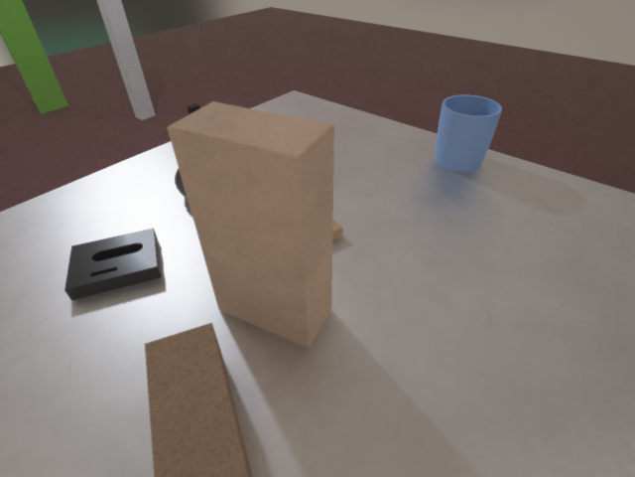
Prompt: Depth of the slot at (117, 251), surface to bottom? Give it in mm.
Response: 11

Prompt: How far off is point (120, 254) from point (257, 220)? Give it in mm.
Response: 227

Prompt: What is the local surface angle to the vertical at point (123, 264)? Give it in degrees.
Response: 90

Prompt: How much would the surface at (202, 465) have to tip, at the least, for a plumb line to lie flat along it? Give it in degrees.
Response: 90

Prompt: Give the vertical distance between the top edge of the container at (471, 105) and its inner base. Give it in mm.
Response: 75

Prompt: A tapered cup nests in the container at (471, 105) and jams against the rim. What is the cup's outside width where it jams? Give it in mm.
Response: 67

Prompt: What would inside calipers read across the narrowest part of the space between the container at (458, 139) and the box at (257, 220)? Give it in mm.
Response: 290

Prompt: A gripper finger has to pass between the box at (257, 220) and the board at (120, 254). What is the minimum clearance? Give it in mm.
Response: 77

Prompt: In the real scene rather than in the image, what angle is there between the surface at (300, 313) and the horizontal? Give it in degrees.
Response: 90

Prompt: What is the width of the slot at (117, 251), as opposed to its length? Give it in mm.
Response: 16

